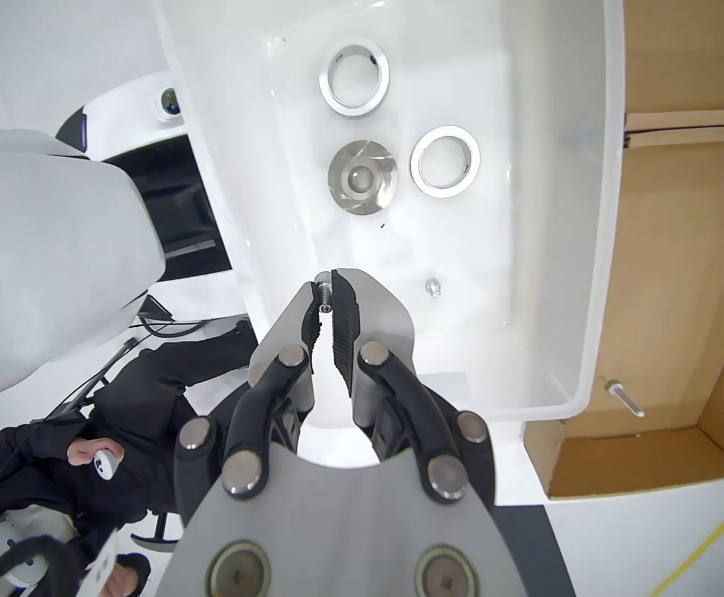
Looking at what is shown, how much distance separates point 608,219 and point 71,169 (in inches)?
16.20

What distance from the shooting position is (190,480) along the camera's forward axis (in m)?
0.06

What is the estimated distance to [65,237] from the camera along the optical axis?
0.23 m

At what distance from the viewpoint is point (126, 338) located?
1.25m

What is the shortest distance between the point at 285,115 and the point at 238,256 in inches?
4.90

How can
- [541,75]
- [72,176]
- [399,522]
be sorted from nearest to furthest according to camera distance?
[399,522] < [541,75] < [72,176]

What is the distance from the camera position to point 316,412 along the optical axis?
21.3 centimetres

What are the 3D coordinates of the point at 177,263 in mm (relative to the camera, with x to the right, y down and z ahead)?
(-437, -66, 704)

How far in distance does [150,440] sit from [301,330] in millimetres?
959

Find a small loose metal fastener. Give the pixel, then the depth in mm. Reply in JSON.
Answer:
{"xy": [433, 289], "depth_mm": 235}

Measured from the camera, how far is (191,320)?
2.468 ft

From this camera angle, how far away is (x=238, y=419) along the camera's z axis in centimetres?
6.8

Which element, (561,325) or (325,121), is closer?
(561,325)

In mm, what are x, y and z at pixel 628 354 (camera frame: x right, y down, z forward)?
(273, 63, 240)

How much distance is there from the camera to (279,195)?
9.17 inches

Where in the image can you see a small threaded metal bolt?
[323, 277]

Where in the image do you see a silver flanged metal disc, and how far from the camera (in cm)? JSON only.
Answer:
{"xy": [363, 179], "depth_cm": 20.4}

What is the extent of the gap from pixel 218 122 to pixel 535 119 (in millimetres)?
209

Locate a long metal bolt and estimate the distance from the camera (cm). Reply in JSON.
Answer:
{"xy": [623, 399], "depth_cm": 24.1}

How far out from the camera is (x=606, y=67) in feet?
0.33

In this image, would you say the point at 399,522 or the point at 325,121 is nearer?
the point at 399,522
